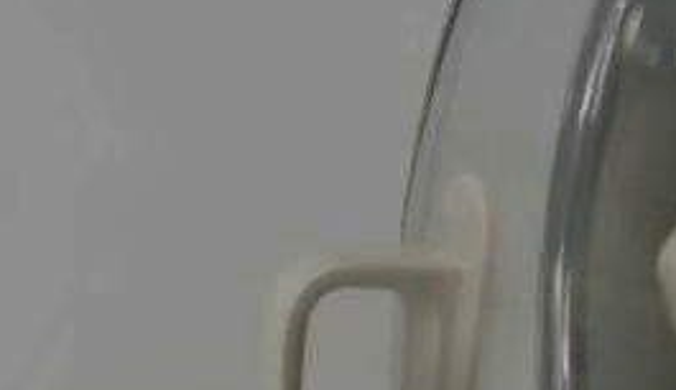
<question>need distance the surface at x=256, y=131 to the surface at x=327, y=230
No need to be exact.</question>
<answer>0.07 m</answer>
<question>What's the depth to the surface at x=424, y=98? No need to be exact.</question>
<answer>0.49 m</answer>
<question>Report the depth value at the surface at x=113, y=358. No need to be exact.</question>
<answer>0.48 m</answer>
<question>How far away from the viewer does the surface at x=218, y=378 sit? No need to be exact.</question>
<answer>0.48 m</answer>
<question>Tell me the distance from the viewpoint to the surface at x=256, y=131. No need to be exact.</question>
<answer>0.48 m</answer>
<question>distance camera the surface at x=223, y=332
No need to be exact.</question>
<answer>0.48 m</answer>
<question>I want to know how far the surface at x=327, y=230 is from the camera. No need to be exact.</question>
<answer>0.49 m</answer>
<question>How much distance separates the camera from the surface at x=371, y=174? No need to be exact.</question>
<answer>0.49 m</answer>
